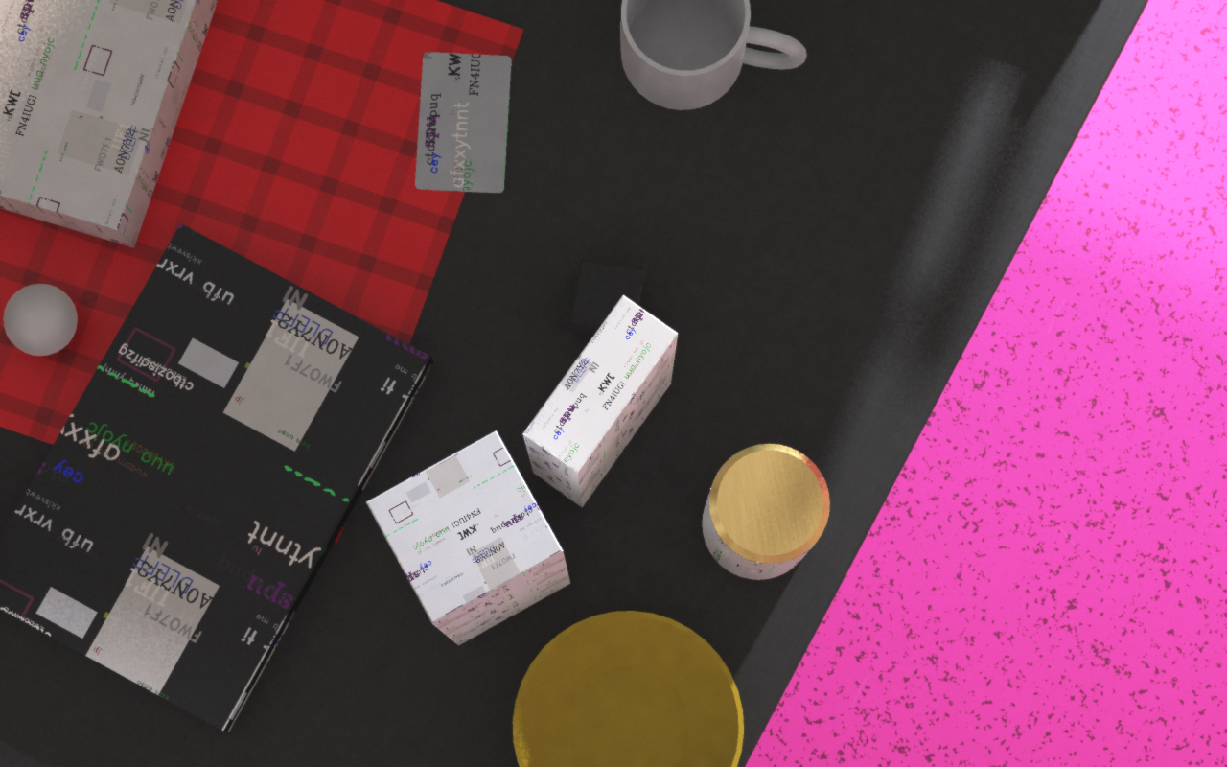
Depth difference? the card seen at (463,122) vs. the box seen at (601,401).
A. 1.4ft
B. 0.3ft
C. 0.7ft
C.
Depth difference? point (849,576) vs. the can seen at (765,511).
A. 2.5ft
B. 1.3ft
A.
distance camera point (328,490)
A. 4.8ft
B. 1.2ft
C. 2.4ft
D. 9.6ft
A.
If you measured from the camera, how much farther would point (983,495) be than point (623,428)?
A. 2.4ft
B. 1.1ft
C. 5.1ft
A.
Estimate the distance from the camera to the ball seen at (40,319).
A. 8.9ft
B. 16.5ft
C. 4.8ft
C.
